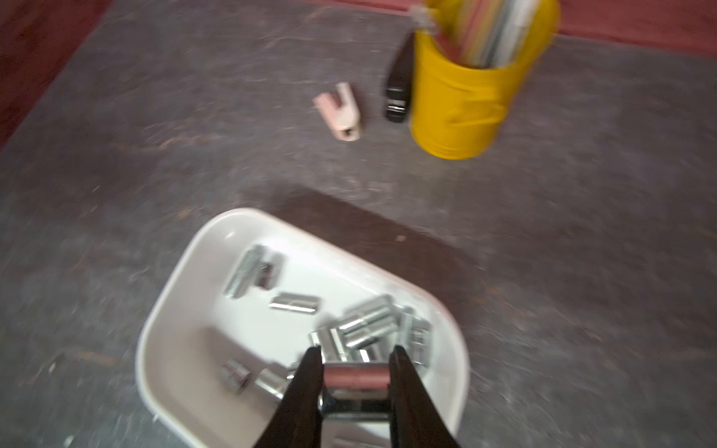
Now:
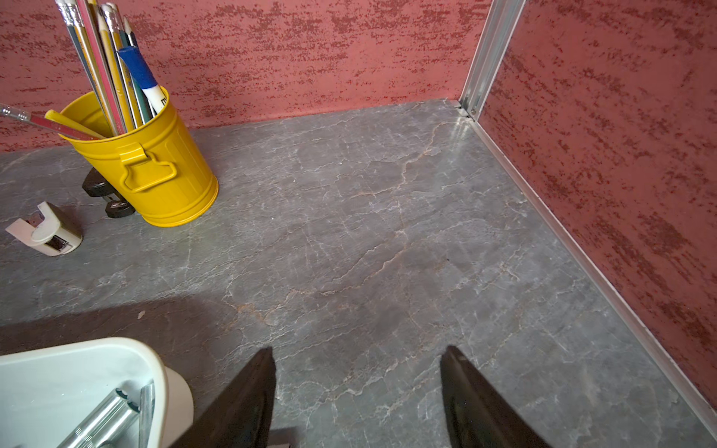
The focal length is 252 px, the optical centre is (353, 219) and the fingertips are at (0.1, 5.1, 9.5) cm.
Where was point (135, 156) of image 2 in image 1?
[484, 96]
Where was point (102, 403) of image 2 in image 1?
[375, 304]
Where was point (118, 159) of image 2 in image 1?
[463, 91]
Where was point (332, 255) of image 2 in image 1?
[615, 293]
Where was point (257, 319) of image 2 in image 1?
[504, 312]
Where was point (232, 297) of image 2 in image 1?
[484, 273]
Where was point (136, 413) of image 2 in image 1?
[396, 329]
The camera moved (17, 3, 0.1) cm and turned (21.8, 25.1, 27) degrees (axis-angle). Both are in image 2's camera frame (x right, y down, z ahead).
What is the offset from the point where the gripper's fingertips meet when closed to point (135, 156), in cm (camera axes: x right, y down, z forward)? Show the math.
Match in image 1: (484, 96)
Lens distortion: small
With the camera's turn undone = (484, 96) rotated by (-21.8, -25.1, -27) degrees = (323, 190)
Parallax in x = 323 - 135 = 188 px
Pixels from centre = 323 - 353 = -30 px
Depth = (focal length * move right - pixels from centre * move ahead) / parallax = (252 * 17 - (-30) * 0.1) / 188 = (4284 - (-3)) / 188 = 4287 / 188 = 22.8 cm
Right of the camera ~ -19.8 cm
Down from the camera ~ -5.3 cm
From the fingertips = (right, down, depth) - fingertips = (-19.8, -5.3, 22.8) - (0.1, 5.1, 9.5) = (-19.9, -10.4, 13.3) cm
Between the fingers? no
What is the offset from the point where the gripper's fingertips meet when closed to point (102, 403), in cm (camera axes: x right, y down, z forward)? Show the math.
Match in image 1: (375, 304)
Lens distortion: small
With the camera's turn undone = (375, 304) rotated by (-21.8, -25.1, -27) degrees = (330, 438)
Parallax in x = 330 - 102 = 228 px
Pixels from centre = 330 - 353 = -23 px
Depth = (focal length * move right - pixels from centre * move ahead) / parallax = (252 * 17 - (-23) * 0.1) / 228 = (4284 - (-2.3)) / 228 = 4286.3 / 228 = 18.8 cm
Right of the camera ~ -18.8 cm
Down from the camera ~ 12.9 cm
From the fingertips = (right, down, depth) - fingertips = (-18.8, 12.9, 18.8) - (0.1, 5.1, 9.5) = (-18.9, 7.8, 9.3) cm
Between the fingers? no
